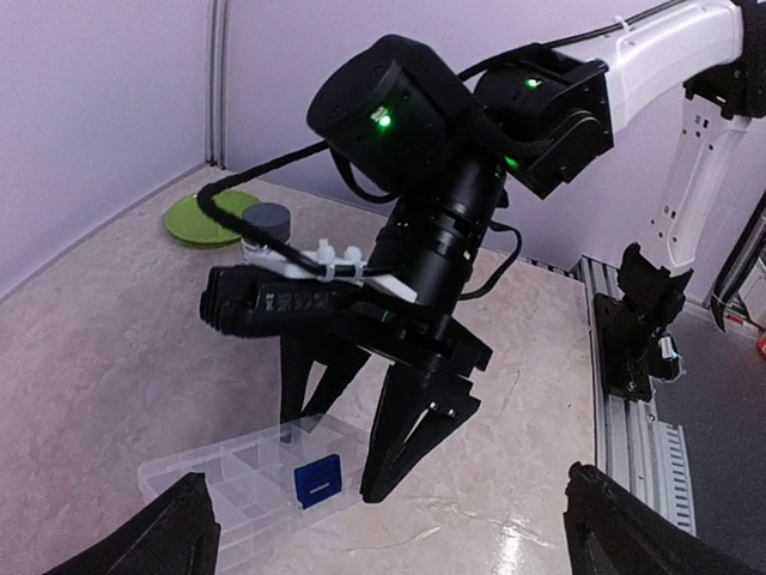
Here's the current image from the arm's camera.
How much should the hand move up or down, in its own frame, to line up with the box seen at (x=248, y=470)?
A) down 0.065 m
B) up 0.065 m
A

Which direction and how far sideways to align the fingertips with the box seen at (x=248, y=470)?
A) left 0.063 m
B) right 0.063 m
A

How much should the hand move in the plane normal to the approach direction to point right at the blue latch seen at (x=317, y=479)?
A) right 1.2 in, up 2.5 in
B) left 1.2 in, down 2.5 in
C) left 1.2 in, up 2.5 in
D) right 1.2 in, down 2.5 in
B

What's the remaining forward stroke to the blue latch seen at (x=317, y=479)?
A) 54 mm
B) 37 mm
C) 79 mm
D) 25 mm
A

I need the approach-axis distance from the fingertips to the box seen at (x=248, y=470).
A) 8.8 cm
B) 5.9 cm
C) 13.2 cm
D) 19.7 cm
B

